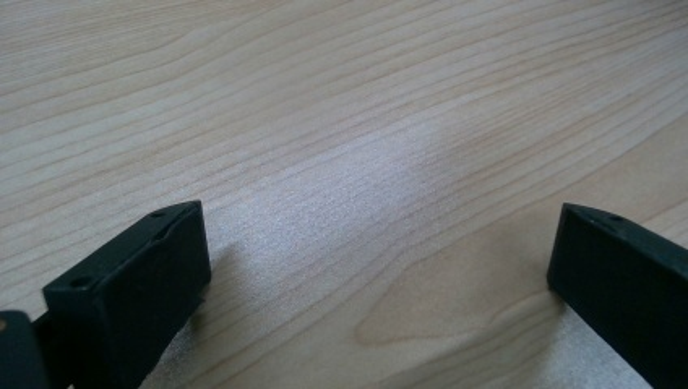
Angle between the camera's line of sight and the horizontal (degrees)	64
